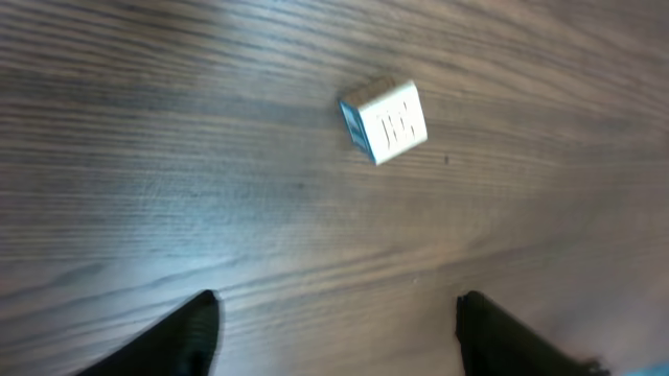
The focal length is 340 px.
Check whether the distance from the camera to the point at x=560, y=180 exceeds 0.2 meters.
Yes.
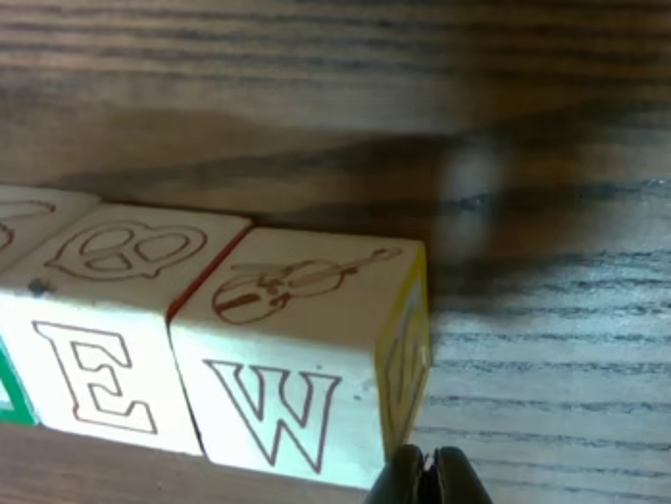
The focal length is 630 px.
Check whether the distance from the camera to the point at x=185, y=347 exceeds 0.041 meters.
Yes.
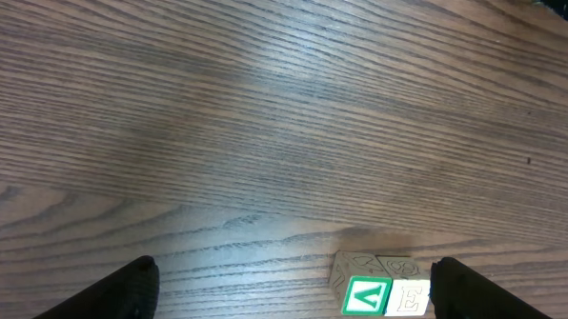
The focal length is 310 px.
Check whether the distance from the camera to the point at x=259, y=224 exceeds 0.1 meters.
Yes.
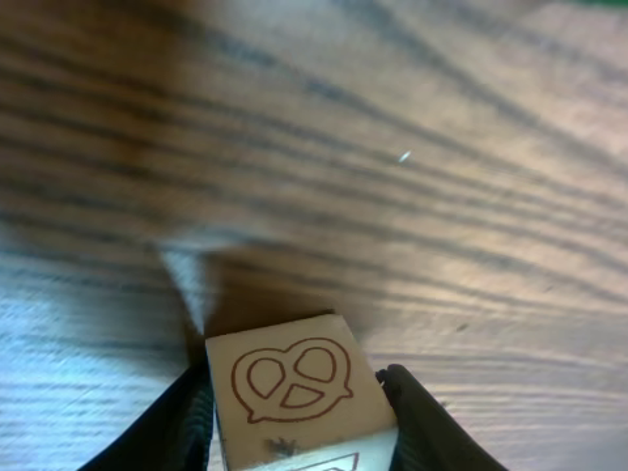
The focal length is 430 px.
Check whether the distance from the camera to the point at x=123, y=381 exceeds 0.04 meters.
Yes.
